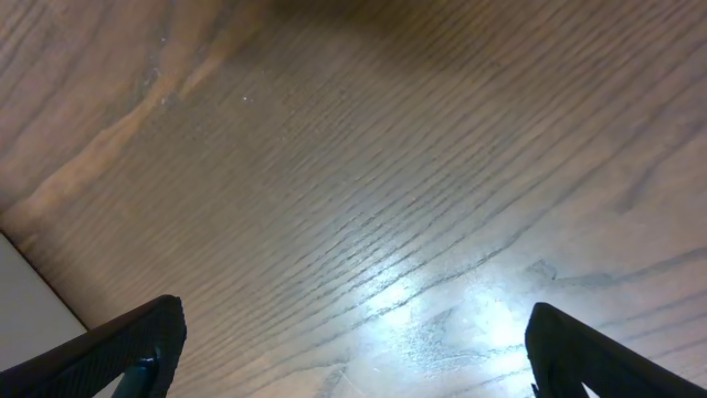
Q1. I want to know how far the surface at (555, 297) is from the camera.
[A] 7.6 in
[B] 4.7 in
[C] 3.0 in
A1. A

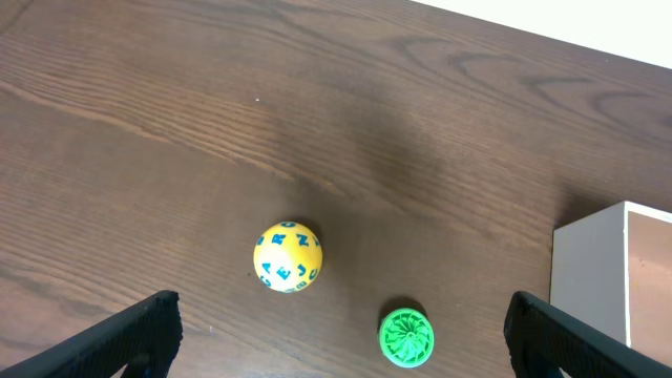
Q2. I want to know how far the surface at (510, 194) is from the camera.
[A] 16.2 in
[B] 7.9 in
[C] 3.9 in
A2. A

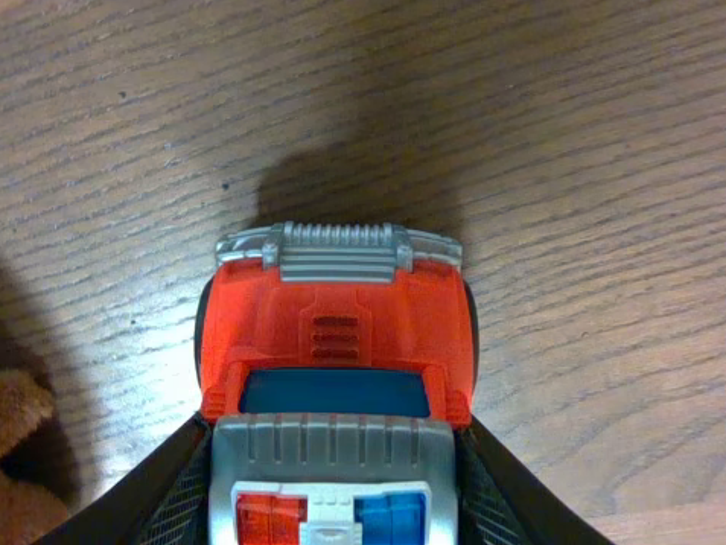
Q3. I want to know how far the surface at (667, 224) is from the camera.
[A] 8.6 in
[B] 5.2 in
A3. B

